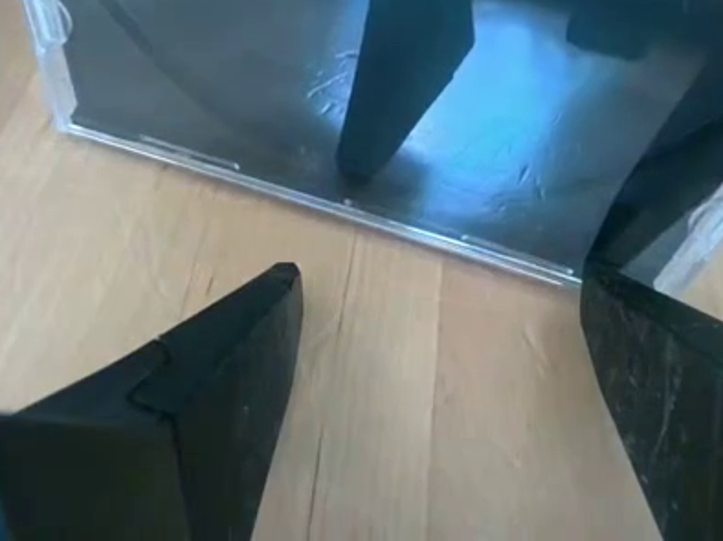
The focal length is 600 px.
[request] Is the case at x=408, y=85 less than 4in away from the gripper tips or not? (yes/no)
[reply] Yes
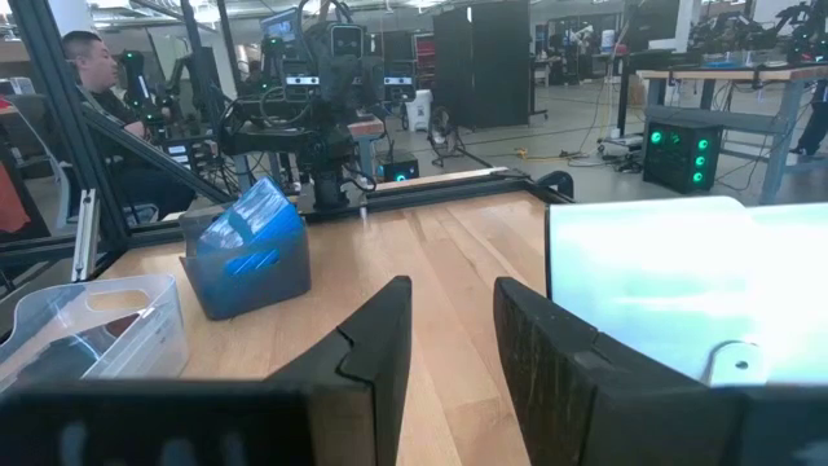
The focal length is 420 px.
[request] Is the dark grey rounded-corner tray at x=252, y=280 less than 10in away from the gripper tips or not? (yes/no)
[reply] No
